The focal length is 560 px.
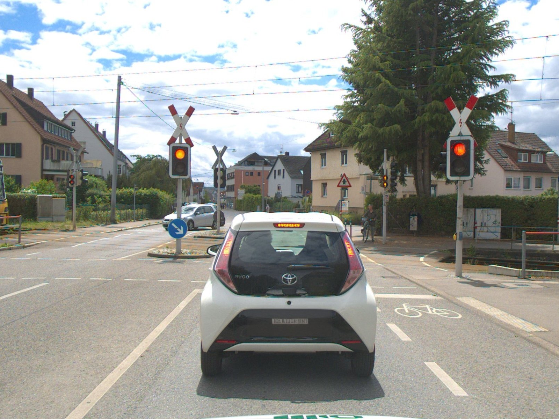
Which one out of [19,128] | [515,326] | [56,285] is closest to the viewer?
[515,326]

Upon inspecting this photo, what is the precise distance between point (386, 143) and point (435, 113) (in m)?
2.63

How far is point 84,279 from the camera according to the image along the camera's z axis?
11.7 meters

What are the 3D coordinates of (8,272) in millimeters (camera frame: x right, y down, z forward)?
(-6178, 1375, 12979)

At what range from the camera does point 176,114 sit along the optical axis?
56.2 feet

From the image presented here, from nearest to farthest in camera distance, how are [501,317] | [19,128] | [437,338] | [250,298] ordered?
[250,298], [437,338], [501,317], [19,128]

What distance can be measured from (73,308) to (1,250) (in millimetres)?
11938

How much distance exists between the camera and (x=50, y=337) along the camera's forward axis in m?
6.64

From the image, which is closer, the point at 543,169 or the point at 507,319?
the point at 507,319

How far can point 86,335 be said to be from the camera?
679 centimetres

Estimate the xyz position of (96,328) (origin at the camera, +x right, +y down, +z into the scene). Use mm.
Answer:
(-2280, 1412, 7081)

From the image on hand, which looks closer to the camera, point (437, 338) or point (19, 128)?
point (437, 338)

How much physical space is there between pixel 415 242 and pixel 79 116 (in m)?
65.9

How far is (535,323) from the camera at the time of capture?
771cm

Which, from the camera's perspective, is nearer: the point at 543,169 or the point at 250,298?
the point at 250,298

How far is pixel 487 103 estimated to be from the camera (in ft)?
83.9

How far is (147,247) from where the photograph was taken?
21.4 m

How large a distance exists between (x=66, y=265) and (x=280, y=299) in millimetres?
11118

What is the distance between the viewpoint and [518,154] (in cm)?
5909

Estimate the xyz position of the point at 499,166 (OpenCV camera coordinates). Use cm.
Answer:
(2265, -422, 5783)

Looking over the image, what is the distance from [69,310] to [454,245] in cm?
1900

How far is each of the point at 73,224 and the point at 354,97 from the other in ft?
58.0

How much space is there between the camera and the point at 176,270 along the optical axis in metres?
13.6
